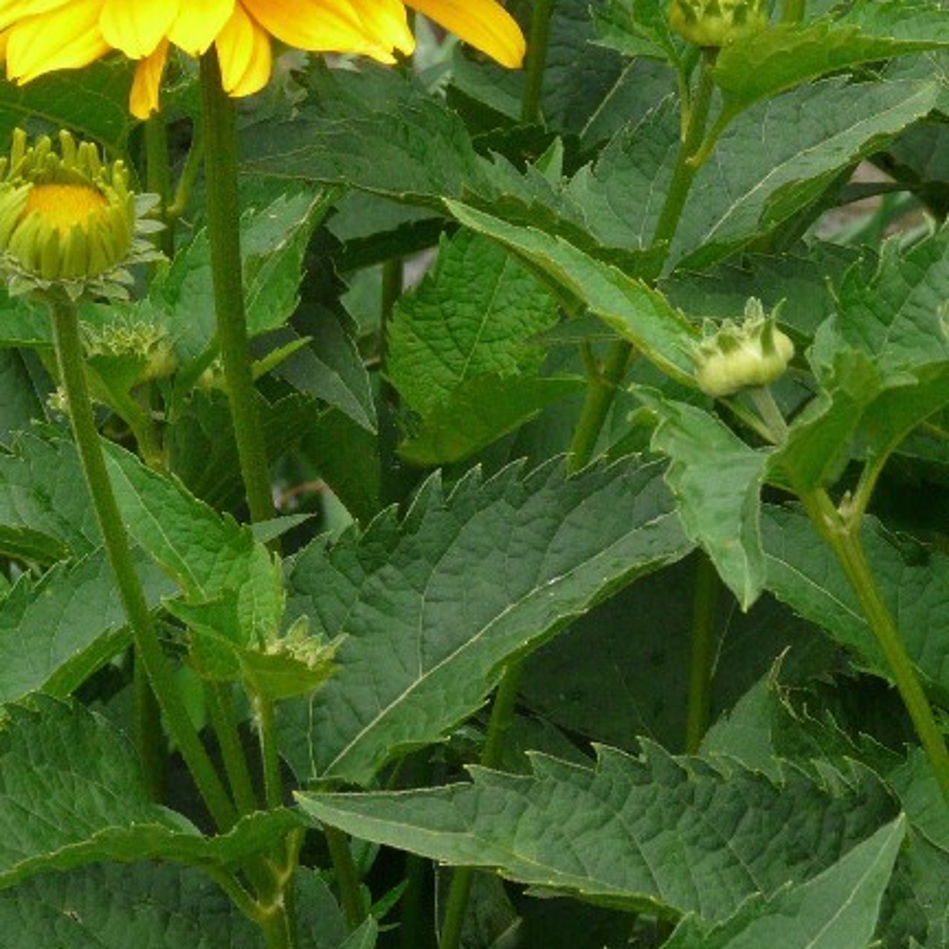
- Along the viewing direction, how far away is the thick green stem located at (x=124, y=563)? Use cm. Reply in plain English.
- The range from the camera to the thick green stem located at (x=124, y=563) is 35.5 cm.
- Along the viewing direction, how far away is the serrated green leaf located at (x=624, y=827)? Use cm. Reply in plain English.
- The range from the camera to the serrated green leaf located at (x=624, y=827) is 36.6 cm.
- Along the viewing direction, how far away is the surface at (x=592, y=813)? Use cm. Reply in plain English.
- The range from the camera to the surface at (x=592, y=813) is 36.6 cm.
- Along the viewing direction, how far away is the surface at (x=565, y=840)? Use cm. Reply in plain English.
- The range from the camera to the surface at (x=565, y=840) is 36.3 cm.
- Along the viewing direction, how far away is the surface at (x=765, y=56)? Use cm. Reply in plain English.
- The range from the camera to the surface at (x=765, y=56) is 37.8 cm.
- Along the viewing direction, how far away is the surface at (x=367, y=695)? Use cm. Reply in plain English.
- The range from the camera to the surface at (x=367, y=695) is 38.8 cm.
